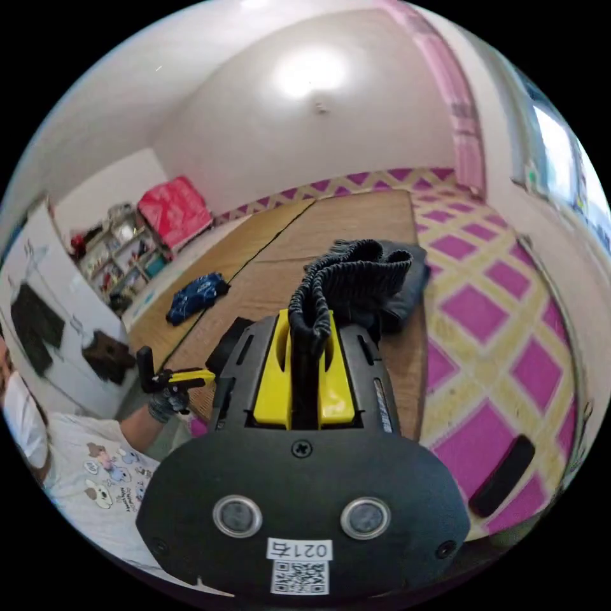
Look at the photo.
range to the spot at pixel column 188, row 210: 2.16 m
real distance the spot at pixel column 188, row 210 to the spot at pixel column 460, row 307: 3.27 m
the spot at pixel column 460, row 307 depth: 0.43 m
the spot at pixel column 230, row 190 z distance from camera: 2.05 m
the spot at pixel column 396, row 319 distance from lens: 0.40 m
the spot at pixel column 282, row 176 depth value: 1.71 m
